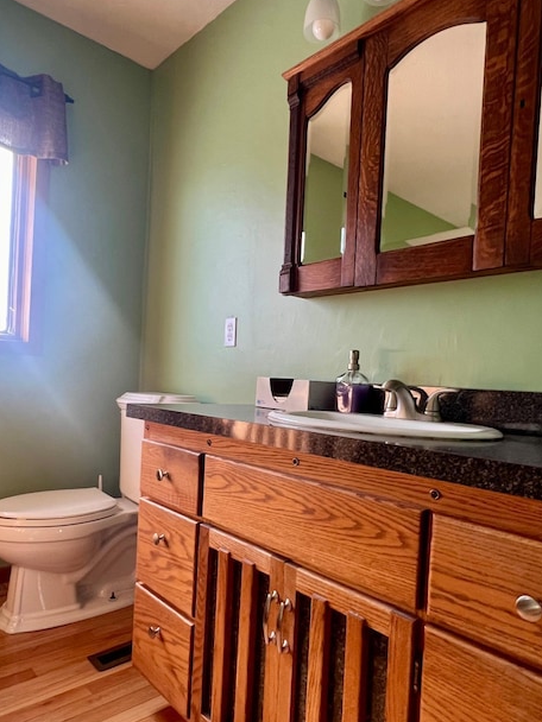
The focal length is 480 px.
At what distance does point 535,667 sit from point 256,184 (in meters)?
1.69

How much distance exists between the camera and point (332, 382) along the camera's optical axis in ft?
4.53

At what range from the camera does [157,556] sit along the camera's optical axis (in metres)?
1.24

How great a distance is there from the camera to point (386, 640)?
0.73m

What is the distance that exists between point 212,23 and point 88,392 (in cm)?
169

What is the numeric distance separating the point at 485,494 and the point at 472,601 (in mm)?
145

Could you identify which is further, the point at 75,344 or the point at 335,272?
the point at 75,344

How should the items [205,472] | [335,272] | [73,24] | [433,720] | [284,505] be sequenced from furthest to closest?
[73,24] → [335,272] → [205,472] → [284,505] → [433,720]

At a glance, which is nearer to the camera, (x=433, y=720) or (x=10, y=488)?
(x=433, y=720)

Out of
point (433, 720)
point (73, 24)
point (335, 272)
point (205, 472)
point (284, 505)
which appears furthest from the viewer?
point (73, 24)

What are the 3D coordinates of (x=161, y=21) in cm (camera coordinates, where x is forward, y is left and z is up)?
(221, 48, 144)

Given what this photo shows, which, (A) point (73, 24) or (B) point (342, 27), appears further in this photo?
(A) point (73, 24)

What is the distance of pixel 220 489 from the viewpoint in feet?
3.43

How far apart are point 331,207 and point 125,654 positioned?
1.62 m

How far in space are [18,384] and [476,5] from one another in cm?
200

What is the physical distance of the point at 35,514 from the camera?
1.58m

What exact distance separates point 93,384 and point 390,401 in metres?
1.59

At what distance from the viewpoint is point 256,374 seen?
69.4 inches

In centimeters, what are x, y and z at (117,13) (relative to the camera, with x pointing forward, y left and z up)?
(216, 66, 145)

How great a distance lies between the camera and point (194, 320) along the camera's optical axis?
6.95 ft

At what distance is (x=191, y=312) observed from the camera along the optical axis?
84.1 inches

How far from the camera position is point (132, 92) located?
8.13 ft

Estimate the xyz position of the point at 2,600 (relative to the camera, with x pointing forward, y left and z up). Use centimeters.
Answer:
(182, 111, -99)
